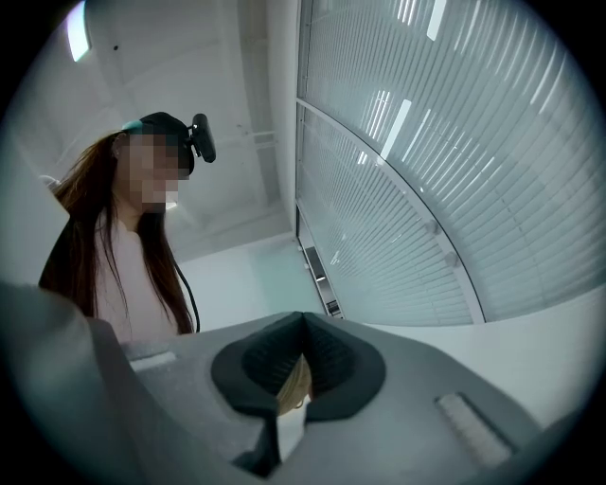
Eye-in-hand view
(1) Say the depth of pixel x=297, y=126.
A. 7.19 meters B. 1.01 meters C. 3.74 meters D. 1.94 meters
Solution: B
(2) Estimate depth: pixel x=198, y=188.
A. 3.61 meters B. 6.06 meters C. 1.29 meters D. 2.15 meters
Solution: D
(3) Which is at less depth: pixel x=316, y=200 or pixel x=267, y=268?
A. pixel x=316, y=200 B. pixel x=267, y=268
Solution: A
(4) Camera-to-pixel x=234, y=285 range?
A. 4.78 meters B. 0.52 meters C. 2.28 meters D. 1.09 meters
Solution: C
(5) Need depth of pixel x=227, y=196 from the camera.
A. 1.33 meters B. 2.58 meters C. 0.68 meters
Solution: B
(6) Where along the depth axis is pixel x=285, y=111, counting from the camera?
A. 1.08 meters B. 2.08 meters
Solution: A
